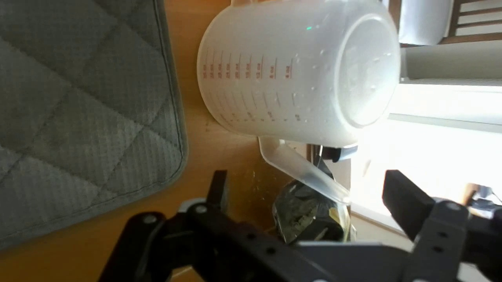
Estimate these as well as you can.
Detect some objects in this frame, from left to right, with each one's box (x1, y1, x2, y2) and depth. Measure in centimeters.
1. gray quilted mat: [0, 0, 187, 248]; 20.0 cm
2. clear plastic measuring cup: [197, 0, 400, 204]; 17.1 cm

